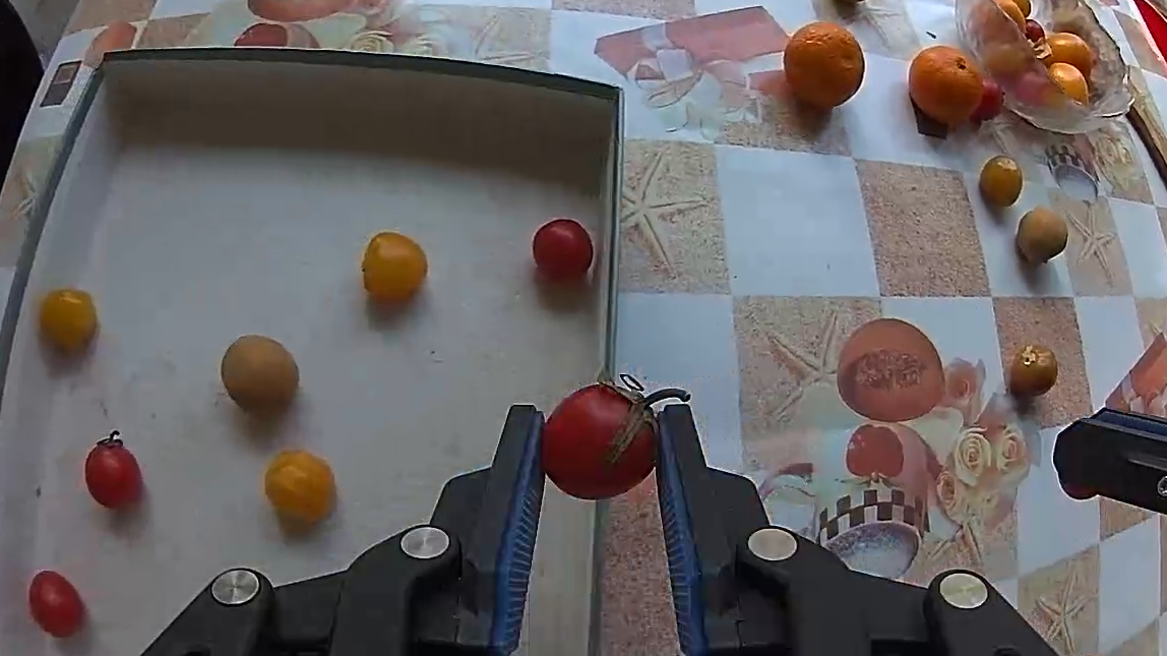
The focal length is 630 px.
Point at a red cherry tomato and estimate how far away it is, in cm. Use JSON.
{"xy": [563, 249], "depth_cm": 20.0}
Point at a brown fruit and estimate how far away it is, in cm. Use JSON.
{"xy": [258, 368], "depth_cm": 16.3}
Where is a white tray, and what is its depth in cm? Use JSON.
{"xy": [219, 189], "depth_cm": 20.1}
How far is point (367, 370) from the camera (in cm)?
18.9
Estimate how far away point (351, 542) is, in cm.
16.8
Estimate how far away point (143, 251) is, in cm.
18.8
